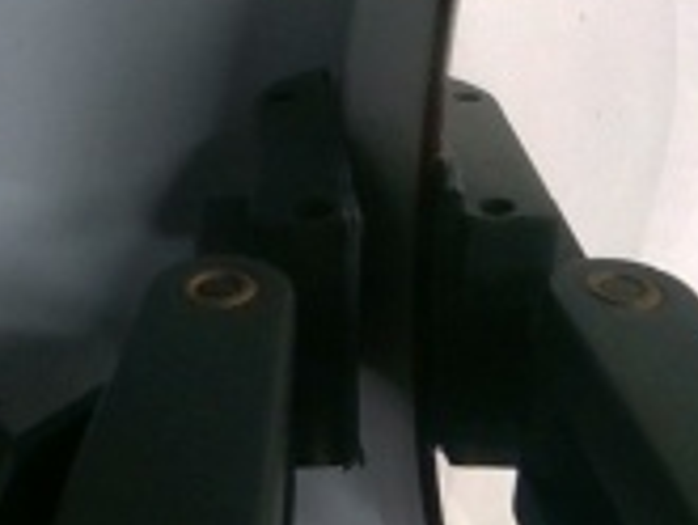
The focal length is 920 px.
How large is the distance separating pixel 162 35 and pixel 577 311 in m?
0.07

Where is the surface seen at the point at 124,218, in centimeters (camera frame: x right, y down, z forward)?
(-3.0, -0.6, 12.1)

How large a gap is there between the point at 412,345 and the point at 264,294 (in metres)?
0.02

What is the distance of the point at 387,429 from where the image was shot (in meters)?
0.09

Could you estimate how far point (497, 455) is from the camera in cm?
8.9

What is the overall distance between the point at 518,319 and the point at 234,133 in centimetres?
5.8

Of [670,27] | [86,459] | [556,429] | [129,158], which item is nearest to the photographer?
[86,459]

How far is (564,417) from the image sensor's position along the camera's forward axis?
7.5 centimetres

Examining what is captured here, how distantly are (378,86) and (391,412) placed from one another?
0.105 ft

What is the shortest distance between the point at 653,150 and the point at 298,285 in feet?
0.43

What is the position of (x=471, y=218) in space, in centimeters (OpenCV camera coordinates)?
(1.1, -0.4, 8.0)

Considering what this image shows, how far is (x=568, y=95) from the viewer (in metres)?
0.17

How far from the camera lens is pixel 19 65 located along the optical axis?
4.18 inches

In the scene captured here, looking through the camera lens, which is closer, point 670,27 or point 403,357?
point 403,357

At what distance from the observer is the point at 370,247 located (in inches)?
3.58

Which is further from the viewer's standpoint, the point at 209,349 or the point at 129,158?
the point at 129,158

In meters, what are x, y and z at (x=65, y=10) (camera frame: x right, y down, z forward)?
(-0.035, -0.031, 0.110)

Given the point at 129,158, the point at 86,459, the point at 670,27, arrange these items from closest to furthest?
the point at 86,459
the point at 129,158
the point at 670,27

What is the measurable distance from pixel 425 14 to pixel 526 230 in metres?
0.02

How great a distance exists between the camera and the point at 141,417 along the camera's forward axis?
0.200 feet

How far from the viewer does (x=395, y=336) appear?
87 millimetres

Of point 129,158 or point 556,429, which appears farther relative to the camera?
point 129,158

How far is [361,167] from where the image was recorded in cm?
9.3
